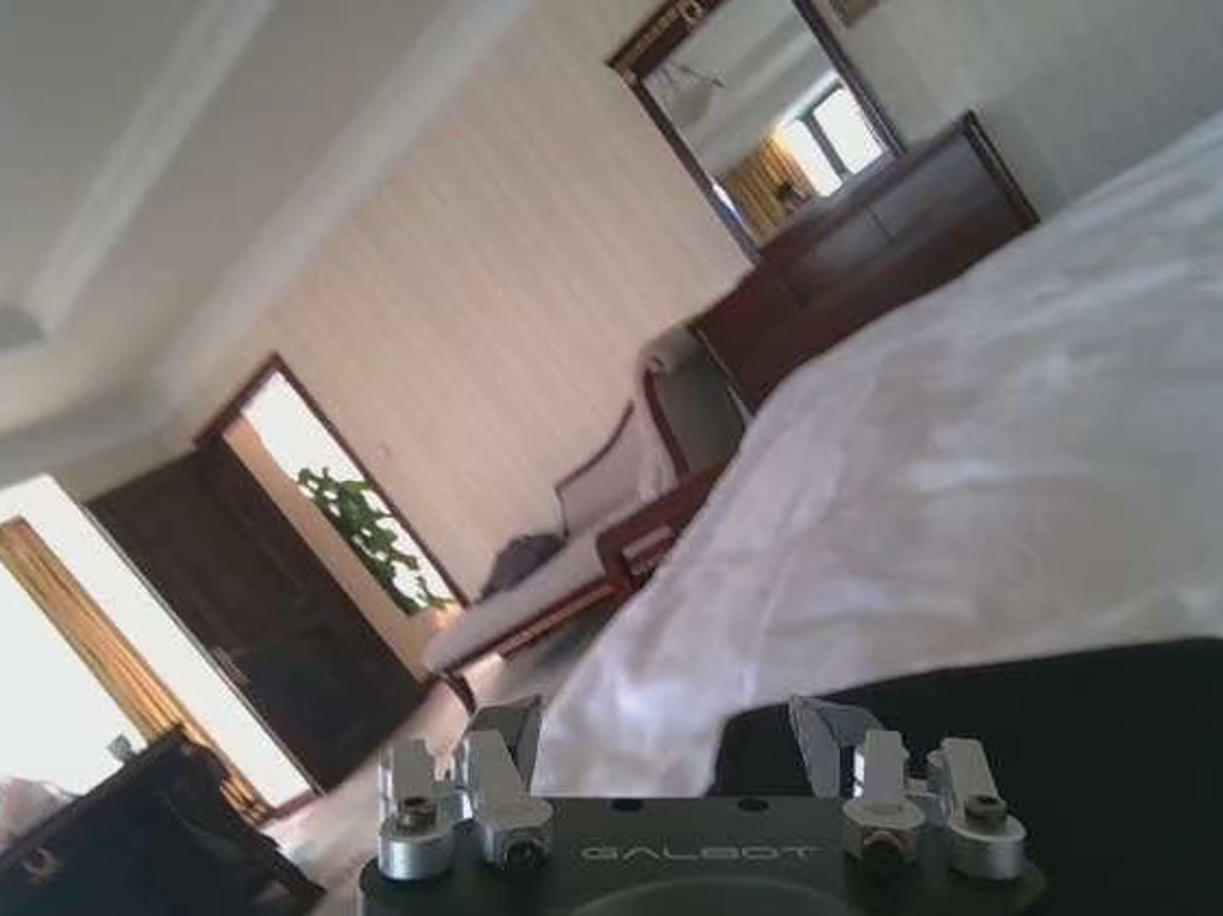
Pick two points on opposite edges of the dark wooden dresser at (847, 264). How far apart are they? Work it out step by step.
Physical size ≈ 113.1 cm
Edge pixels: (712, 354), (1001, 164)
Size in the image = √((1001 − 712)² + (354 − 164)²) = 346 px
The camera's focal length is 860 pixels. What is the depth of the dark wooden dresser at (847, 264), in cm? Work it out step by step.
Distance = focal length × physical size ÷ size in the image = 860 × 113.1 ÷ 346 = 281.1 cm
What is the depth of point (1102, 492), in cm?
45.2
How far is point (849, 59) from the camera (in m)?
3.07
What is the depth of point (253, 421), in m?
4.91
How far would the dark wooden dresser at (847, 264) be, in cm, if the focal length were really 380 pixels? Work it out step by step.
Distance = focal length × physical size ÷ size in the image = 380 × 113.1 ÷ 346 = 124.2 cm
